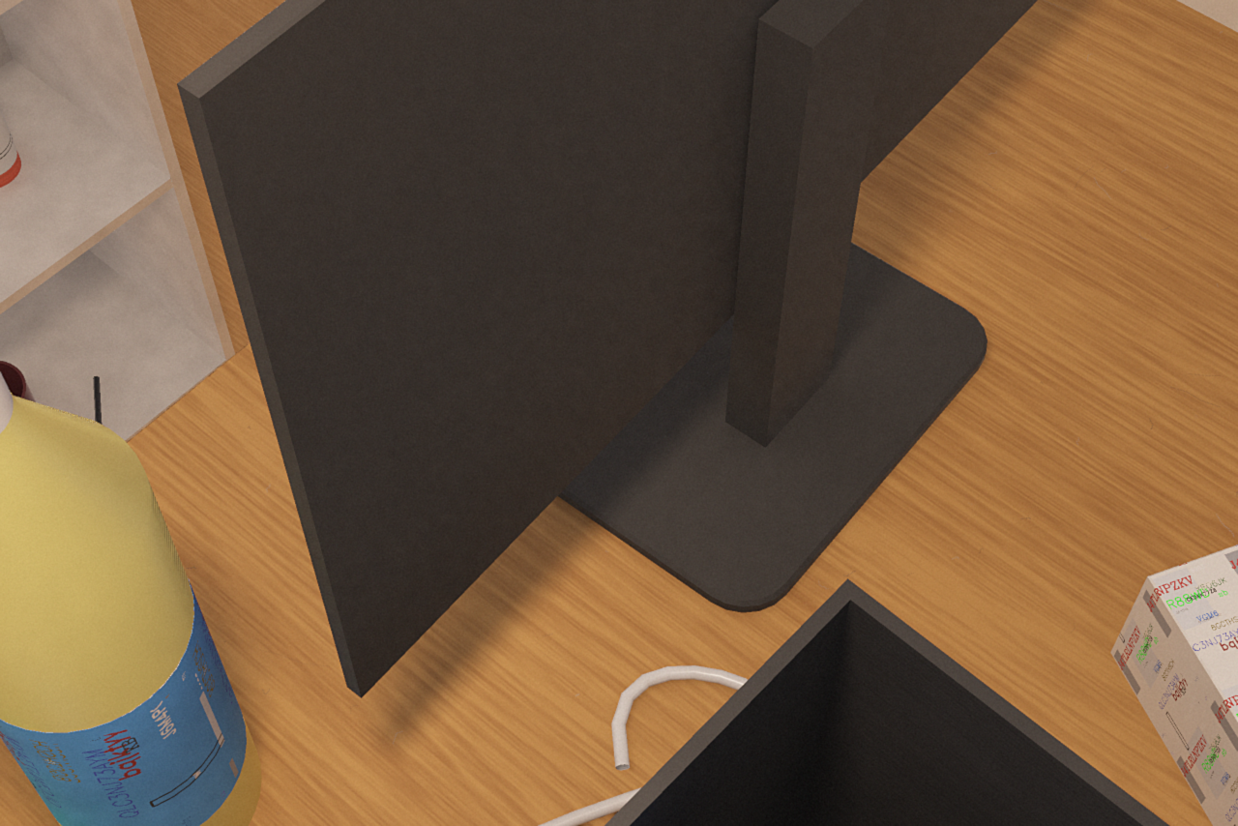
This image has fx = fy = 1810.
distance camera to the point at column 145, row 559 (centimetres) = 61.6
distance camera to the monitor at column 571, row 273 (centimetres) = 67.4
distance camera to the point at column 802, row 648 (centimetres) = 60.1
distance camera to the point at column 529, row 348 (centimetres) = 68.0
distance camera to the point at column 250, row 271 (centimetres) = 50.6
